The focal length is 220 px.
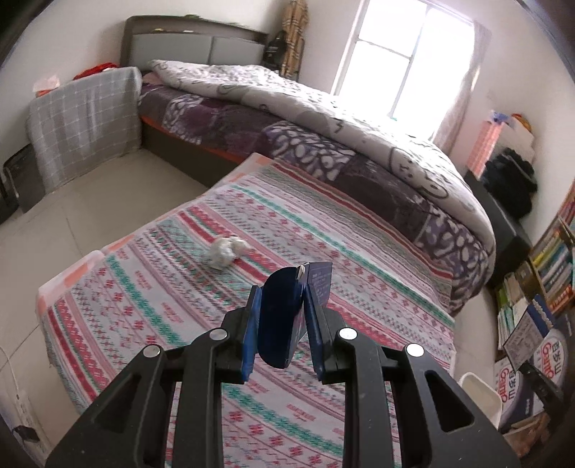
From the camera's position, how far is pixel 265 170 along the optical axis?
0.57m

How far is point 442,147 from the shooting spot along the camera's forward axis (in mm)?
1686

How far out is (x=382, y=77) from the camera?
1807 mm

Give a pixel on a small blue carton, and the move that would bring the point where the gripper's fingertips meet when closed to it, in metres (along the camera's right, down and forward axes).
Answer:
[288, 309], offset (0.003, 0.000, -0.027)

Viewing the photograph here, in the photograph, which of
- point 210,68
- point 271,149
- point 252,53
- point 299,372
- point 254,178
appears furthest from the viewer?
point 252,53

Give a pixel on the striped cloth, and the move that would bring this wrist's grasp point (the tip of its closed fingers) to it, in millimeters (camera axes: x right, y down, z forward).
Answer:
(323, 230), offset (82, -51, 309)

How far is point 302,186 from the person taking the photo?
1.814 ft

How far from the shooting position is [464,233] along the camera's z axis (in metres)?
0.46

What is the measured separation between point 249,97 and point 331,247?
2.181ft

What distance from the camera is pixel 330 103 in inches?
45.27

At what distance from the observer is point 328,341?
0.07 meters

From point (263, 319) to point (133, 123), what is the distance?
131.7 cm

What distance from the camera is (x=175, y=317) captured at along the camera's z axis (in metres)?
0.26

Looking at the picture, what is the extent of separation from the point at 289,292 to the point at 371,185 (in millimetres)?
506

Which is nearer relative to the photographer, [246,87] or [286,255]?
[286,255]

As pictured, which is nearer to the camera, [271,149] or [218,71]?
[271,149]

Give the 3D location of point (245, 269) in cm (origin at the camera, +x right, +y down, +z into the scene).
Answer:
(-6.0, 4.9, 34.4)

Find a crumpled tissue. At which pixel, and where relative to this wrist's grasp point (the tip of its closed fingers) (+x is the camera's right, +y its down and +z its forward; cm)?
(225, 251), offset (-8.4, -1.6, 18.7)

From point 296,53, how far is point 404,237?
8.449ft

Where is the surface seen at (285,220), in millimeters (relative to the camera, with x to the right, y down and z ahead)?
(4, -34, 431)
